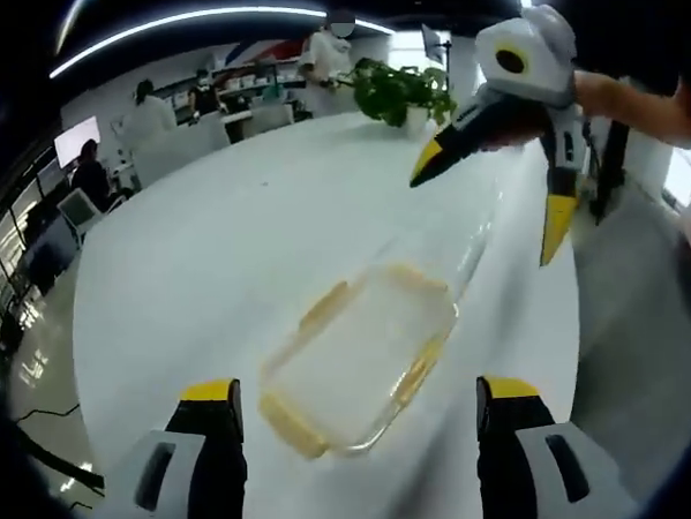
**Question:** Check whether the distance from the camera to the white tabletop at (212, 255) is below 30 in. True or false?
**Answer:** true

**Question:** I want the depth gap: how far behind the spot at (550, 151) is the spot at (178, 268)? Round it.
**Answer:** 7 in

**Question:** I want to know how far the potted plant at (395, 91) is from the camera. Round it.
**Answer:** 25 in

